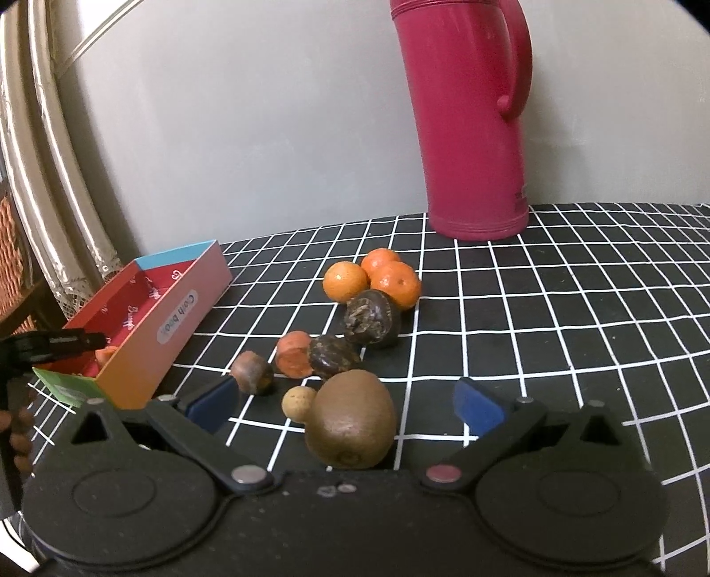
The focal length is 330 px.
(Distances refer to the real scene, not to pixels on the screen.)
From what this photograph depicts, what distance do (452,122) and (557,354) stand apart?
246mm

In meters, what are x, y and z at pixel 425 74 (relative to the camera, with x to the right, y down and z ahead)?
(0.083, -0.238, 0.276)

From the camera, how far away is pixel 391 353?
246 millimetres

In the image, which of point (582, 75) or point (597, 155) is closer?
point (582, 75)

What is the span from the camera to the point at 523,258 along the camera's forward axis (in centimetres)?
30.5

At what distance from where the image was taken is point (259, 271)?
1.354ft

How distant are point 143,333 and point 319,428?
0.197 metres

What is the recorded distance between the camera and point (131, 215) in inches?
24.17

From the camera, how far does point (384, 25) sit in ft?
1.078

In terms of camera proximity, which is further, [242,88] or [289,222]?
[289,222]

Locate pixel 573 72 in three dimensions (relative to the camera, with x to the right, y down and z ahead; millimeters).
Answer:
(316, -320, 288)

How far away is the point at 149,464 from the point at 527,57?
1.186 ft

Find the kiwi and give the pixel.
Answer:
(351, 421)

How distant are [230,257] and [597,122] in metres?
0.592

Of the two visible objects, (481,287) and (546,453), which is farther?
(481,287)

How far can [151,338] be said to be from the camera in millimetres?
264

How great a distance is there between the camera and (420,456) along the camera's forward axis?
0.559 feet

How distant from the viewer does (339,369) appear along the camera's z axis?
20.4 cm
